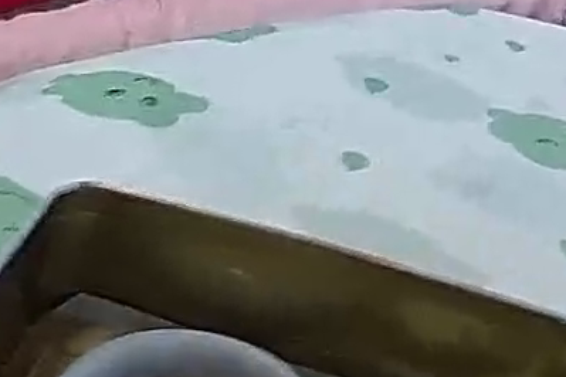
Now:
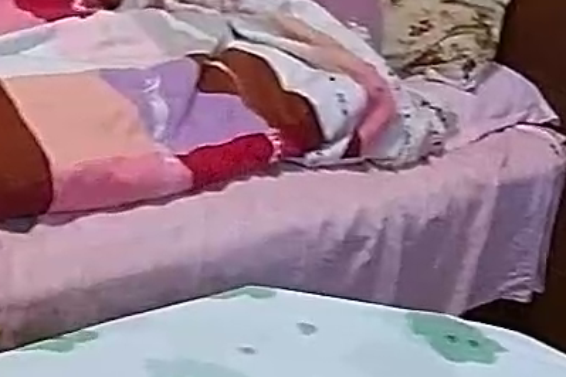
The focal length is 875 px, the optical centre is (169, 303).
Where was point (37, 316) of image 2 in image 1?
hidden
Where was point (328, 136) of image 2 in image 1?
out of view
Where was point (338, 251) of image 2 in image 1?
hidden
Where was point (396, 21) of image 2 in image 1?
out of view
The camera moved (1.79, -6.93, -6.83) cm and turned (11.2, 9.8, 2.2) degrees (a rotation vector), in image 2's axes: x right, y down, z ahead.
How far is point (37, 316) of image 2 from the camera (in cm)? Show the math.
Match in image 1: hidden, so can't triangulate
Estimated depth ≈ 89.4 cm
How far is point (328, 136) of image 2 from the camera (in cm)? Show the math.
Match in image 1: out of view, so can't triangulate
Estimated depth ≈ 124.5 cm
